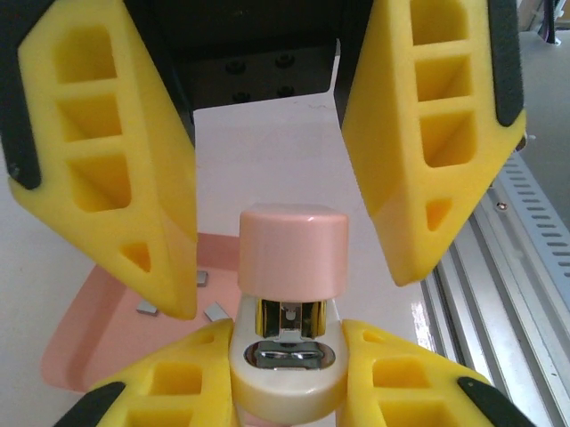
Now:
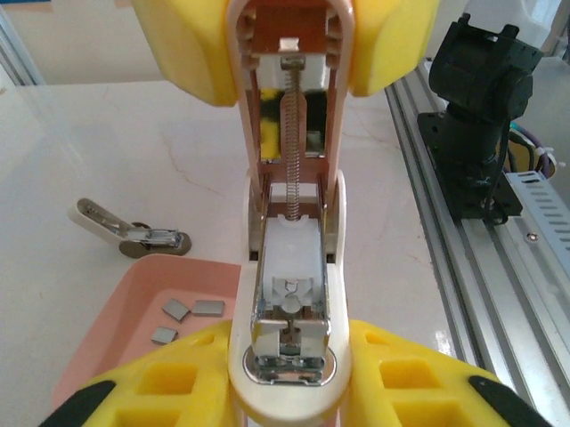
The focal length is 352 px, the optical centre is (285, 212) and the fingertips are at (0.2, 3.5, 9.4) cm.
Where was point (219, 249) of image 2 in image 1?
[205, 221]
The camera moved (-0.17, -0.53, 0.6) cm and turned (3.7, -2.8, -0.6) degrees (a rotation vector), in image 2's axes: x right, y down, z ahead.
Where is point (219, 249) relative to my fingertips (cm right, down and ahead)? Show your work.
Match in image 1: (205, 221)
Lens distortion: small
Corrected for the turn = (205, 221) rotated by (-3.7, 2.8, 0.6) degrees = (222, 243)
Parallax in y = 243 - 249 = -6 px, too small to triangulate
Depth by eye ≈ 35.1 cm
Right of the camera = (x - centre x) × depth / focal length = (219 - 285) × 35.1 / 352 = -6.6 cm
Down from the camera = (y - centre y) × depth / focal length = (249 - 212) × 35.1 / 352 = 3.7 cm
Offset = (right, down, depth) - fingertips = (-6.6, 3.7, 35.1) - (0.2, 3.5, 9.4) = (-6.8, 0.2, 25.7) cm
Between the fingers? no
